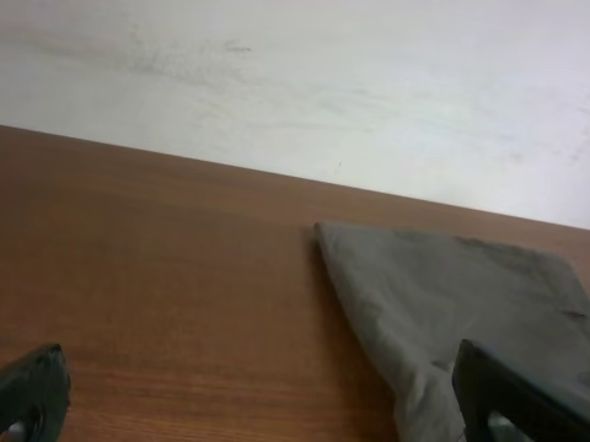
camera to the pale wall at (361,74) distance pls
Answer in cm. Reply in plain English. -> The camera sees the pale wall at (361,74) at a depth of 55.9 centimetres.
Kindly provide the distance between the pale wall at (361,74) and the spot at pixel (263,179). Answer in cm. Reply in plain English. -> The vector from the pale wall at (361,74) to the spot at pixel (263,179) has a length of 20.1 centimetres.
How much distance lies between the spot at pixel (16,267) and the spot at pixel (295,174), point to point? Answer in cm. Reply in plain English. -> Measured in 3D, the distance from the spot at pixel (16,267) to the spot at pixel (295,174) is 40.3 centimetres.
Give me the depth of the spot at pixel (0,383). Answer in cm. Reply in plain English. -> The range from the camera to the spot at pixel (0,383) is 6.8 centimetres.
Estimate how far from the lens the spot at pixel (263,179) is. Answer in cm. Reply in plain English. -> The range from the camera to the spot at pixel (263,179) is 59.2 centimetres.
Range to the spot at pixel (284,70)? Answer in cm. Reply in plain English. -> The camera depth at the spot at pixel (284,70) is 54.8 centimetres.
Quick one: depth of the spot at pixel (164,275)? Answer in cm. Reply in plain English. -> From where the picture was taken, the spot at pixel (164,275) is about 36.3 centimetres away.
